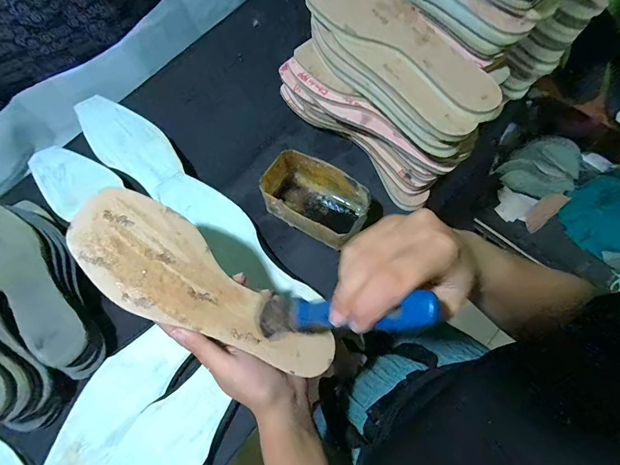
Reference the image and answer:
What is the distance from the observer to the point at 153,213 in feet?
0.973

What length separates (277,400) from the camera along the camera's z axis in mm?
274

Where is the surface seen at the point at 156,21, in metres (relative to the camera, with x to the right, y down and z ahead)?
(-0.318, -0.437, 0.717)

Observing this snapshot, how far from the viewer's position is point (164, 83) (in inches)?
22.31

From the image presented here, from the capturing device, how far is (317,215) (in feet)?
1.460

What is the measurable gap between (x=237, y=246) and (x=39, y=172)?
0.310 m

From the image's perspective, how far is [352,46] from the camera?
14.68 inches

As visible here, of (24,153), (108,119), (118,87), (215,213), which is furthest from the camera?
(118,87)

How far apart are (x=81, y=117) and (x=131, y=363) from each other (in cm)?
36.8

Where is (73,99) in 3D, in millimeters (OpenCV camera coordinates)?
(-475, -266, 695)

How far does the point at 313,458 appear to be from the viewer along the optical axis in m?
0.288

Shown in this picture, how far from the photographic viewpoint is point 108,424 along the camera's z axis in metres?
0.372

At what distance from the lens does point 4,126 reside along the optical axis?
2.009ft

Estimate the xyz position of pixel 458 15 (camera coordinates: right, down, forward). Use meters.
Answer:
(0.160, -0.235, 0.375)

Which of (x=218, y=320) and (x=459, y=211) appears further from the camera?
(x=459, y=211)

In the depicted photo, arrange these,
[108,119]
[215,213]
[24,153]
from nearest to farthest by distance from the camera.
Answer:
[215,213], [108,119], [24,153]

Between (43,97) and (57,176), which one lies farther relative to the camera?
(43,97)

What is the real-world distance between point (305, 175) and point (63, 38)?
0.477 metres

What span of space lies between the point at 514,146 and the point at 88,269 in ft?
2.616

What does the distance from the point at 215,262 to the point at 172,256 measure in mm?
35

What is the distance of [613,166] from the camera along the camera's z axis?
73.2cm

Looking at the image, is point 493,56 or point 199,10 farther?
point 199,10

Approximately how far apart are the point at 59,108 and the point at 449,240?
790 mm
